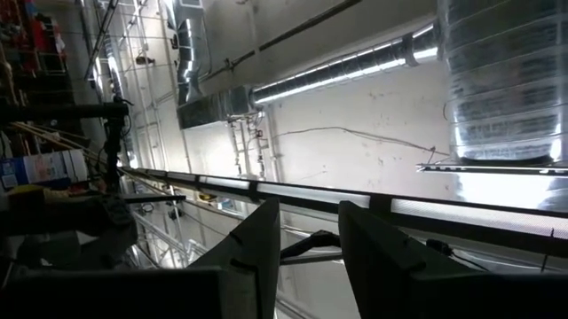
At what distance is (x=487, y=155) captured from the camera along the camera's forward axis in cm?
136.9

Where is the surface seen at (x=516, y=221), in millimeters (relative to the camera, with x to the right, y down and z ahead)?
(765, 201, 948)

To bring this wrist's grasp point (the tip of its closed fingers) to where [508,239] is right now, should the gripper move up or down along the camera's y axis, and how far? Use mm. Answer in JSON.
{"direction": "down", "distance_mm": 239}

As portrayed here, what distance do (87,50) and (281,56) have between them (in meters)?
4.18

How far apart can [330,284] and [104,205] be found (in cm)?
295.1

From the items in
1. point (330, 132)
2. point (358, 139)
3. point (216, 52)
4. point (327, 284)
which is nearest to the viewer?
point (358, 139)

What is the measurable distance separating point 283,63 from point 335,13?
0.78 m

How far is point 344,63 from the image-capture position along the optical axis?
216.9 cm

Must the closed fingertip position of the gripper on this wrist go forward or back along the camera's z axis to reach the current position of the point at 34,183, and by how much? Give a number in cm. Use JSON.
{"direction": "forward", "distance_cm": 73.2}

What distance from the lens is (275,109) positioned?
3.30 m

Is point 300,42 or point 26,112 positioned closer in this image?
point 26,112

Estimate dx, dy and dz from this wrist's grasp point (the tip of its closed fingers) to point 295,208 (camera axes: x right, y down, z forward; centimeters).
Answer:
(5.5, 30.4, 187.8)

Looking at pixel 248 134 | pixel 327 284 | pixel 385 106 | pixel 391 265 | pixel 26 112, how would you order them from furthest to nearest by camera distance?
pixel 248 134 > pixel 327 284 > pixel 385 106 > pixel 26 112 > pixel 391 265

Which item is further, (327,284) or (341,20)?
(327,284)

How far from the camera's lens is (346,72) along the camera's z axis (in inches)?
85.44

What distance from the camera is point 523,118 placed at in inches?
48.43

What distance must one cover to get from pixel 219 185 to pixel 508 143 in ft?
7.89

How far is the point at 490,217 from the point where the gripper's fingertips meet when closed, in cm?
118.4

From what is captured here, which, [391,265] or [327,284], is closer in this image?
[391,265]

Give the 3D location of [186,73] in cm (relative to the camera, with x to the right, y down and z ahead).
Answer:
(-148.5, -132.5, 426.4)

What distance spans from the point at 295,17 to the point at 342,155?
150.2cm

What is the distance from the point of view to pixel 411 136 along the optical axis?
2.15 m

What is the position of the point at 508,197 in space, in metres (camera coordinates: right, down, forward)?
(1.013, 0.161, 1.300)

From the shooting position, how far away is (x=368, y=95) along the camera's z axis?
93.69 inches

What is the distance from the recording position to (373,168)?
244.3 centimetres

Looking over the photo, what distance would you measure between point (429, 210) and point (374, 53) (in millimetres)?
1194

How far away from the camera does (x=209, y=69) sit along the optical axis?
425.9 centimetres
